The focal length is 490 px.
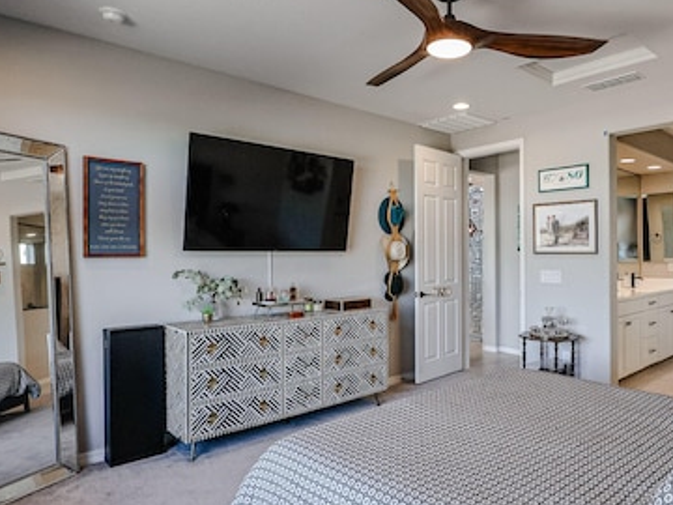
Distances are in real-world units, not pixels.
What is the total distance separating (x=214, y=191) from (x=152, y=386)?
1.34 m

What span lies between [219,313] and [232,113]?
149 centimetres

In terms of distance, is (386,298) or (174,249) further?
(386,298)

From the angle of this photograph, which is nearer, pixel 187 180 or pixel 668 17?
pixel 668 17

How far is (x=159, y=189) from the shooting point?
11.6 ft

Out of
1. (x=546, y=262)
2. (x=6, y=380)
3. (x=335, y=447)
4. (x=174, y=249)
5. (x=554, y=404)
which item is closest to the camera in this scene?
(x=335, y=447)

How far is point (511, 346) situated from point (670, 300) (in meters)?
1.87

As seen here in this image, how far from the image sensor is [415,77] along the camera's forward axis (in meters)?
3.54

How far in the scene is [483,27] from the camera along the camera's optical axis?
273 centimetres

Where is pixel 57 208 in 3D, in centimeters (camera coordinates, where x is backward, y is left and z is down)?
(-314, 159, -25)

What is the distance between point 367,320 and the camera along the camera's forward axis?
13.0 feet

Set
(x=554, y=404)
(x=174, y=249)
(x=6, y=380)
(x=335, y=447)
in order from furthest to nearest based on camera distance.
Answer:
(x=174, y=249), (x=6, y=380), (x=554, y=404), (x=335, y=447)

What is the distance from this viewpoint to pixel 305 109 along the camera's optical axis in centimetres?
420

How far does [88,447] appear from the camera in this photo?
10.8 ft

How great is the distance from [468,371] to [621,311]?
1661 mm

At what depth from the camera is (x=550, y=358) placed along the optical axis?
4.27 meters

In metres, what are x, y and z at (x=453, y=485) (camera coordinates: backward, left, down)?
(-1.42, -0.36, 0.70)

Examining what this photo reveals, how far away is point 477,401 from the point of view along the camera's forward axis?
220 cm

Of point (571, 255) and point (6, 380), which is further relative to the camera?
point (571, 255)

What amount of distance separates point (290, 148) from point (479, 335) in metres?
3.77

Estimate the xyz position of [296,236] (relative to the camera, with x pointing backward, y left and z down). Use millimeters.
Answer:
(-4011, 284, -125)

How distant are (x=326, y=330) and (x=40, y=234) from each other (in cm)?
186

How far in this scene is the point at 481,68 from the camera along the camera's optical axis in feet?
10.8
